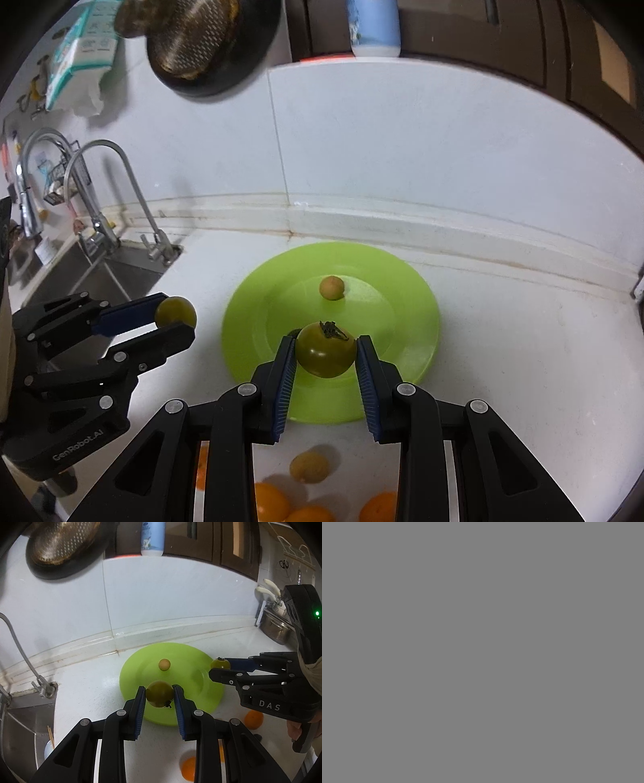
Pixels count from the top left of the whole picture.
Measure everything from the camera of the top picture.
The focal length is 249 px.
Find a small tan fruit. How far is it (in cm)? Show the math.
Pixel: (331, 287)
Opposite edges: (332, 275), (332, 301)
Size in the image = 301 - 275 = 26 px
Actual size ≈ 2.7 cm
Distance from the camera = focal length * actual size / size in the image = 249 * 2.7 / 26 = 25.9 cm
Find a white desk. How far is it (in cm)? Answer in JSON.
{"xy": [523, 362], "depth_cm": 19.0}
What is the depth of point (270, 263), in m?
0.301
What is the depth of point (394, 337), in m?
0.227
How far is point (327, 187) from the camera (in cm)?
32.4
